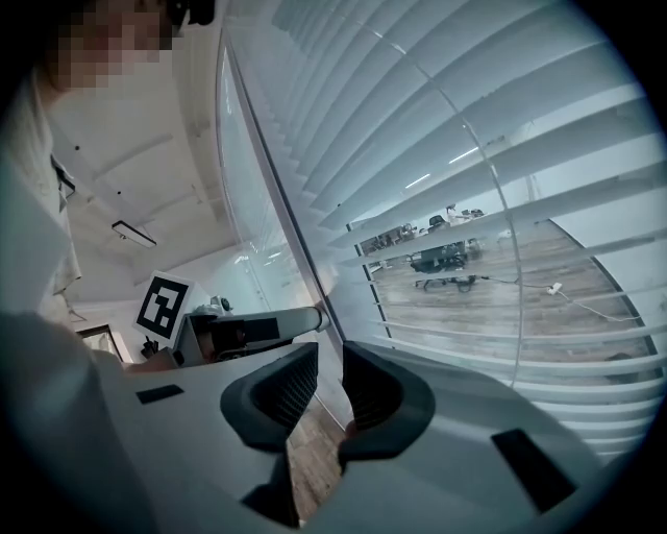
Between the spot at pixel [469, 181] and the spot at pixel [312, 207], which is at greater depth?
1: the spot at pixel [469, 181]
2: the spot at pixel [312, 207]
2
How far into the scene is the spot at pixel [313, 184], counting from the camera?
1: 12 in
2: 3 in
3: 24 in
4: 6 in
4
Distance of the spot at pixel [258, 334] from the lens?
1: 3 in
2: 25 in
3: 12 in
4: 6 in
4
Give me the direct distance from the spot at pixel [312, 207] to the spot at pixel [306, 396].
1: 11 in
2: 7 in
2
